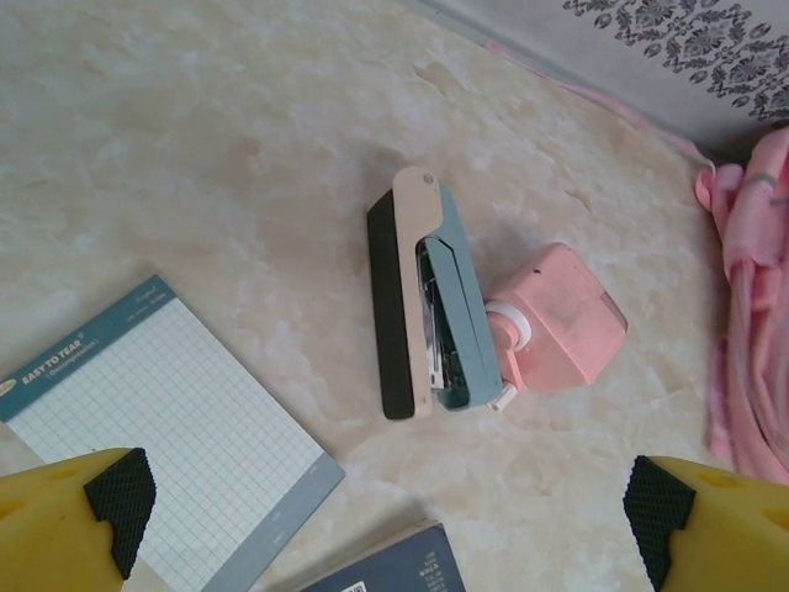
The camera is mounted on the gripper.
In end-effector terms, how much left/right and up/down until the tool tip points at the dark blue book?
1) right by 14 millimeters and down by 166 millimeters
2) right by 14 millimeters and up by 166 millimeters
Answer: 1
How far forward of the tool tip is the dark blue book, along the tool axis?
1) 142 millimeters
2) 101 millimeters
Answer: 2
